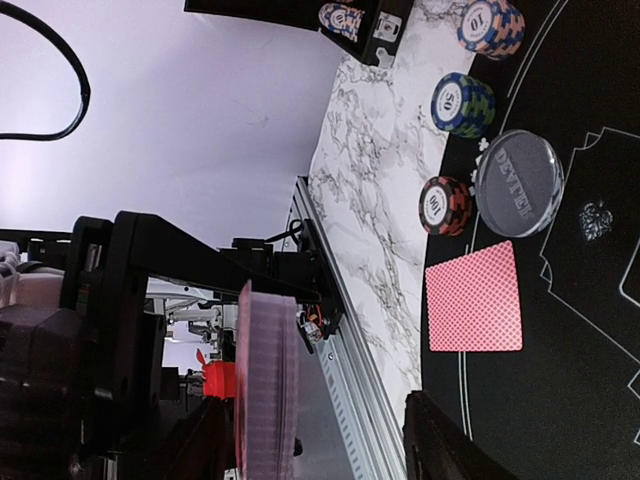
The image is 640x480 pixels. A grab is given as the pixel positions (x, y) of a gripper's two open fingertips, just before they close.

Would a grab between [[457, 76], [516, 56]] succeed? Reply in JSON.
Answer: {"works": false, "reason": "slips"}

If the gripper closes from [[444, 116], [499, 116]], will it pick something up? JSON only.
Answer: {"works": true}

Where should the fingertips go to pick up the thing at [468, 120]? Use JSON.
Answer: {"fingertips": [[468, 151], [485, 70]]}

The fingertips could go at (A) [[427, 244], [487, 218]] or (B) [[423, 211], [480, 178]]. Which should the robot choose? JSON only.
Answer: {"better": "B", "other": "slips"}

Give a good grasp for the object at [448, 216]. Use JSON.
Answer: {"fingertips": [[444, 250], [455, 164]]}

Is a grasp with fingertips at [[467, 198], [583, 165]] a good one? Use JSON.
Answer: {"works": false, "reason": "blocked"}

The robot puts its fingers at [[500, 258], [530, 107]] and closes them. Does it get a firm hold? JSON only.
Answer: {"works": true}

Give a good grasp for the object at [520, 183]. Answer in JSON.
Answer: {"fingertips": [[503, 253], [531, 113]]}

